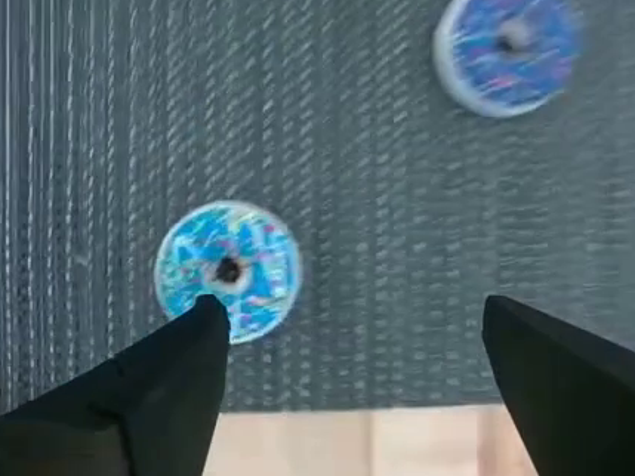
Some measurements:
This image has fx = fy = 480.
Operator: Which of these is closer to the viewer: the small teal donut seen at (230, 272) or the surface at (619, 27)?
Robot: The small teal donut seen at (230, 272).
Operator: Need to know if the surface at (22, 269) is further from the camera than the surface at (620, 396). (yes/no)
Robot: Yes.
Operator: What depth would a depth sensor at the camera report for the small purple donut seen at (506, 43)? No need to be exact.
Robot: ~165 millimetres.
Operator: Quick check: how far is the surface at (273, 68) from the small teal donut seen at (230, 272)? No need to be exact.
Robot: ~74 millimetres.
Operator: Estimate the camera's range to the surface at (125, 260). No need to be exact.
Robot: ~169 millimetres.
